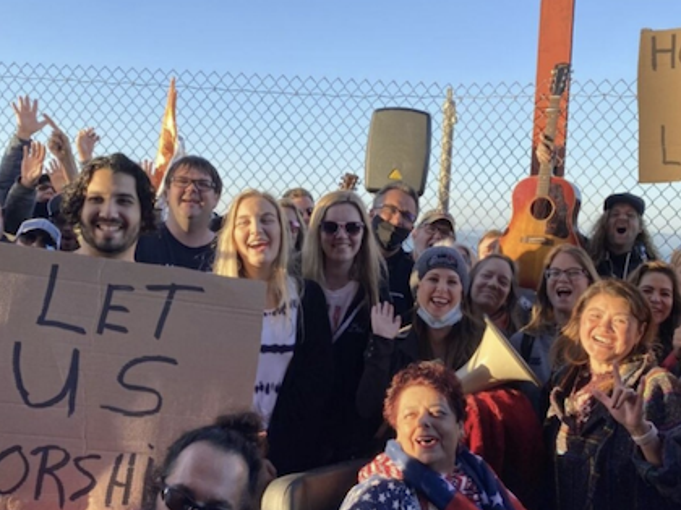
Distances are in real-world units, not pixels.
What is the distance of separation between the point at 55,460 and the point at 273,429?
2.69 ft

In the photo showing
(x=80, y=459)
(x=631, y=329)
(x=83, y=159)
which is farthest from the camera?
(x=83, y=159)

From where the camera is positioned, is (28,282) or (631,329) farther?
(631,329)

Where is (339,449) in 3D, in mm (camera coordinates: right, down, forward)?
(-3, 744, 3086)

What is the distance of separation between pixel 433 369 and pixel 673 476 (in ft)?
2.57

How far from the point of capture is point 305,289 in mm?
3044

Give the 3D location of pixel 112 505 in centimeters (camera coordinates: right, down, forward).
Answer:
(-64, 71, 228)

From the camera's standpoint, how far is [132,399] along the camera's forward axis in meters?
2.31

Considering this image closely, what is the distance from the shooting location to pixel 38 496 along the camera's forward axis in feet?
7.41

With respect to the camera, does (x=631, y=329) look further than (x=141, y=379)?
Yes

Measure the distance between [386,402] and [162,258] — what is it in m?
1.15

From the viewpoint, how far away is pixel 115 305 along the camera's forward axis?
2.35 metres

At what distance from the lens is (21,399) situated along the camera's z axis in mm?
2254

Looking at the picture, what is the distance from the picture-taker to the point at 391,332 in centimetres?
293

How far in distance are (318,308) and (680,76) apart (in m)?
2.10

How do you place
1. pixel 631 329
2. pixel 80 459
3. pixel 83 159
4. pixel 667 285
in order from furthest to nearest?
pixel 83 159 → pixel 667 285 → pixel 631 329 → pixel 80 459

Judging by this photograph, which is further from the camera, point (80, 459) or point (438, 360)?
point (438, 360)

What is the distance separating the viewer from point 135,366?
2.33m

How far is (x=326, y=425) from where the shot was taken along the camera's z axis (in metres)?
3.02

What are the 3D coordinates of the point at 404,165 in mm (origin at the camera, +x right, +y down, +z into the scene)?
(462, -642, 5836)

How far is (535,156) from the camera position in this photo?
191 inches

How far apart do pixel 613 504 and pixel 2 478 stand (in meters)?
1.84

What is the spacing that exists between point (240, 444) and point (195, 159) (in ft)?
5.64
